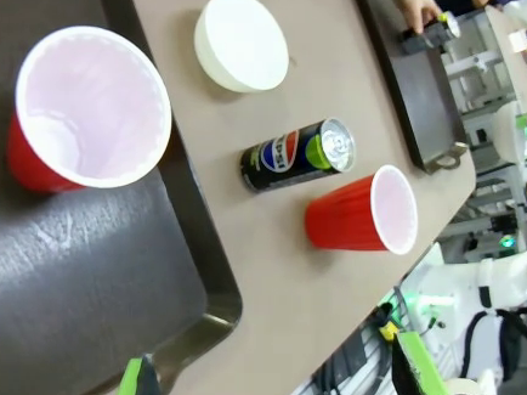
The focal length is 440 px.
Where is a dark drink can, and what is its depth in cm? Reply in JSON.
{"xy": [296, 152], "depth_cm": 41.0}
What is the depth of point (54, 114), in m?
0.320
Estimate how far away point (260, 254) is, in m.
0.471
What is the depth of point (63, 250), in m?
0.330
